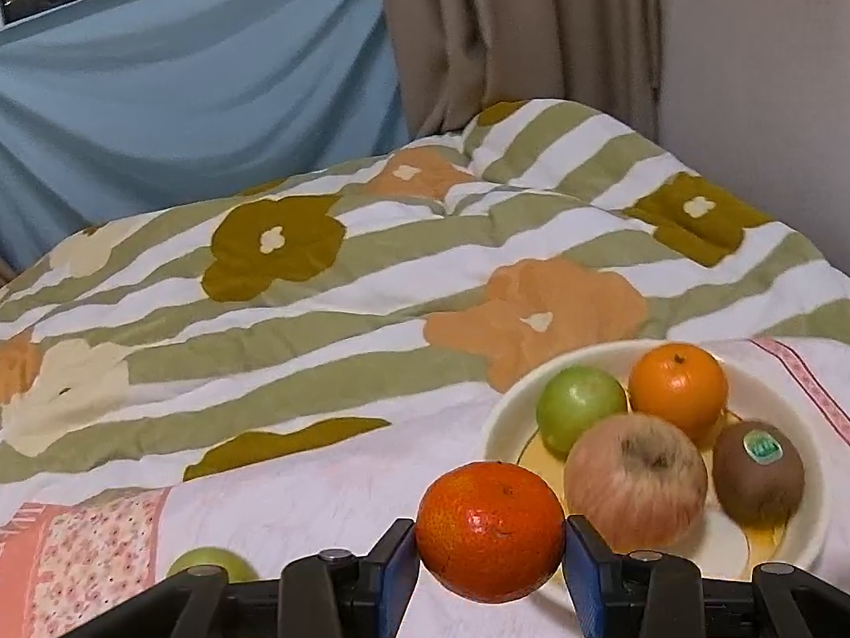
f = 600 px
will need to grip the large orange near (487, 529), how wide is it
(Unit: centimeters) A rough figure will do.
Looks like 4 centimeters.
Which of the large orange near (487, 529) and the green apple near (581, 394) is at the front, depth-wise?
Pretty sure it's the large orange.
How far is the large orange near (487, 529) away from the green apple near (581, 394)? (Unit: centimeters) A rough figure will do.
Estimated: 21 centimeters.
